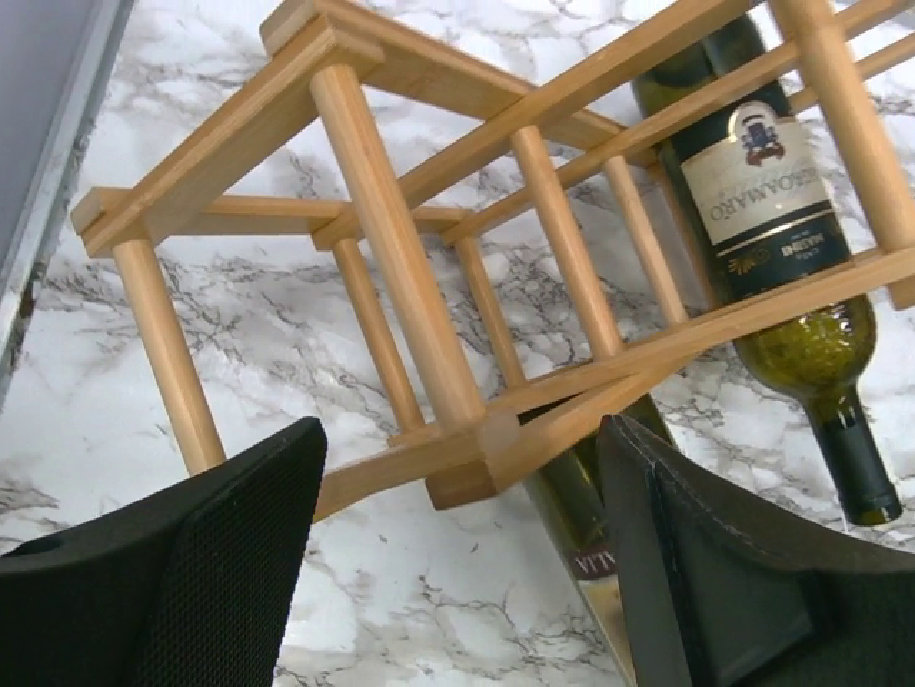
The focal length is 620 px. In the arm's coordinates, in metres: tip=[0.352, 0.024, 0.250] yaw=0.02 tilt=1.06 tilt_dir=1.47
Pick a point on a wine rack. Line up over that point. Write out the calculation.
Wine rack: pixel (339, 49)
Going straight down, the gripper lands at: (460, 429)
Error right in the image ≈ -0.032 m
Error up in the image ≈ 0.091 m
Image right, in the arm's axes = (cos(yaw), sin(yaw)) = (cos(0.02), sin(0.02)) = (1.000, 0.020)
Image up, in the arm's axes = (-sin(yaw), cos(yaw)) = (-0.020, 1.000)
Move = error right × image right + error up × image up = -0.032 × (1.000, 0.020) + 0.091 × (-0.020, 1.000) = (-0.034, 0.090) m
Goal = tip + move = (0.352, 0.024) + (-0.034, 0.090) = (0.318, 0.114) m
Length of the move = √((-0.034)² + 0.090²) = 0.096 m
Lined up before the move (within 0.02 m)? 0.096 ≥ 0.02, so no
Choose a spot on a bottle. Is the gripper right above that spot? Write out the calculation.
Bottle: pixel (748, 186)
Going straight down, the gripper lands at: (460, 429)
Error right in the image ≈ 0.170 m
Error up in the image ≈ 0.131 m
Image right, in the arm's axes = (cos(yaw), sin(yaw)) = (cos(0.02), sin(0.02)) = (1.000, 0.020)
Image up, in the arm's axes = (-sin(yaw), cos(yaw)) = (-0.020, 1.000)
Move = error right × image right + error up × image up = 0.170 × (1.000, 0.020) + 0.131 × (-0.020, 1.000) = (0.167, 0.134) m
Goal = tip + move = (0.352, 0.024) + (0.167, 0.134) = (0.519, 0.158) m
Length of the move = √(0.167² + 0.134²) = 0.214 m
Lined up (within 0.02 m)? 0.214 ≥ 0.02, so no
